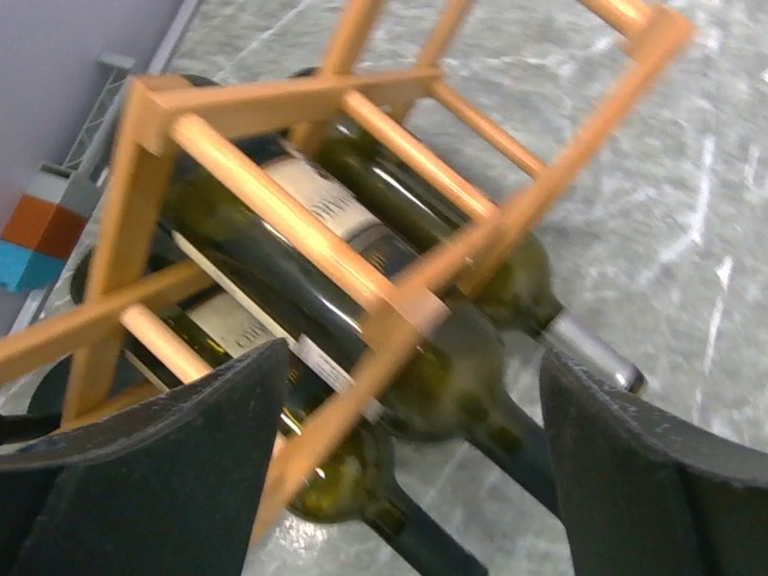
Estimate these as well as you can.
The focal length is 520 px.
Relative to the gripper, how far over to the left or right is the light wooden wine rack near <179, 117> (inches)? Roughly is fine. For the light wooden wine rack: 3 inches to the left.
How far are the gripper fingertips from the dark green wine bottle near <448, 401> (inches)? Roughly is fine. Estimated at 3 inches.
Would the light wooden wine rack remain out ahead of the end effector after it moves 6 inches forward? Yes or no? no
